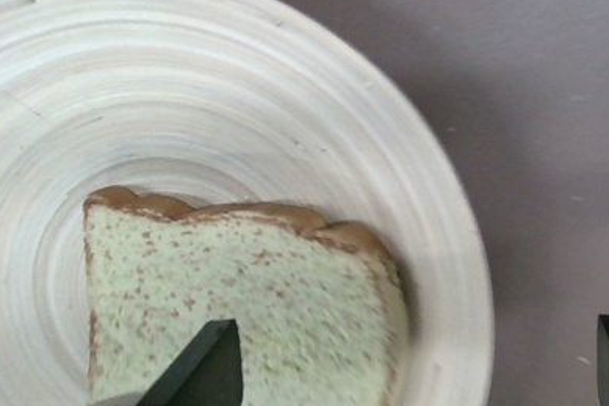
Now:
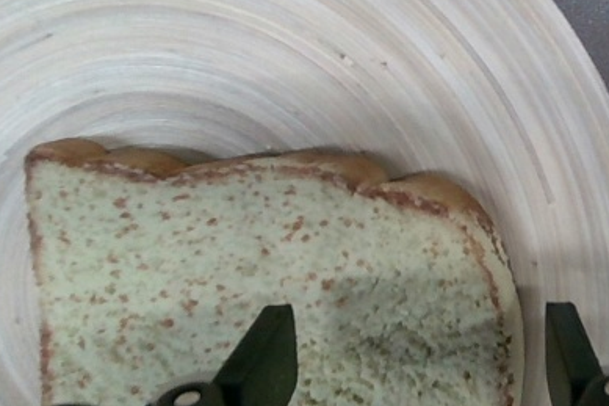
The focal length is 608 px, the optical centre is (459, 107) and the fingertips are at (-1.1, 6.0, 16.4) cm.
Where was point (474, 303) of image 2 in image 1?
[371, 310]
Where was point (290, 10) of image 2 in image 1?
[262, 111]
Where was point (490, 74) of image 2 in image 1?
[390, 163]
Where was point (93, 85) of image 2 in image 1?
[128, 151]
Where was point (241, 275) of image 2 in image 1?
[224, 285]
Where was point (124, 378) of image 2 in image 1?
[145, 349]
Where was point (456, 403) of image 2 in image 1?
[359, 373]
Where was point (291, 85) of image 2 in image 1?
[262, 158]
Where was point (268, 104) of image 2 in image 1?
[246, 170]
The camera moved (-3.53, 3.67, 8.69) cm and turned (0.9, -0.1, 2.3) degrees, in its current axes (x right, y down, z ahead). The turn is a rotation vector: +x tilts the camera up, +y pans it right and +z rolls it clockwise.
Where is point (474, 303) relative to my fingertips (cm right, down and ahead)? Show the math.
Same point in image 1: (371, 310)
Lens distortion: small
With the camera's turn undone = (371, 310) rotated by (-0.9, 0.1, -2.3) degrees = (380, 324)
Parallax in x = 380 − 474 = -94 px
Pixels from centre = 380 − 459 = -79 px
Depth = (focal length × move right − pixels from centre × move ahead) / parallax = (608 × (-3.53) − (-79) × 8.69) / (-94) = (-2146.24 − (-686.51)) / (-94) = -1459.73 / (-94) = 15.5 cm
Right of the camera = (x − centre x) × depth / focal length = (474 − 459) × 15.5 / 608 = 0.4 cm
Down from the camera = (y − centre y) × depth / focal length = (303 − 107) × 15.5 / 608 = 5.0 cm
From the fingertips = (right, down, depth) − fingertips = (0.4, 5.0, 15.5) − (-1.1, 6.0, 16.4) = (1.5, -1.0, -0.9) cm
Between the fingers? maybe
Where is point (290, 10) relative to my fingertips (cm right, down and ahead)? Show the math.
Same point in image 1: (262, 111)
Lens distortion: small
With the camera's turn undone = (262, 111) rotated by (-0.9, 0.1, -2.3) degrees = (264, 128)
Parallax in y = 128 − 10 = 118 px
Pixels from centre = 128 − 107 = 21 px
Depth = (focal length × move down − pixels from centre × move ahead) / parallax = (608 × 3.67 − 21 × 8.69) / 118 = (2231.36 − 182.49) / 118 = 2048.87 / 118 = 17.4 cm
Right of the camera = (x − centre x) × depth / focal length = (290 − 459) × 17.4 / 608 = -4.8 cm
Down from the camera = (y − centre y) × depth / focal length = (10 − 107) × 17.4 / 608 = -2.8 cm
From the fingertips = (right, down, depth) − fingertips = (-4.8, -2.8, 17.4) − (-1.1, 6.0, 16.4) = (-3.7, -8.8, 1.0) cm
Between the fingers? no
